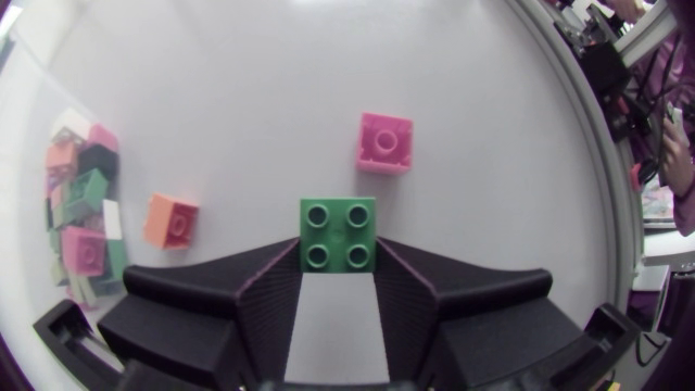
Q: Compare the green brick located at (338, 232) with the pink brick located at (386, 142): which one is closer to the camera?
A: the green brick
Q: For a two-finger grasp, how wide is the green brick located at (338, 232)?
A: approx. 29 mm
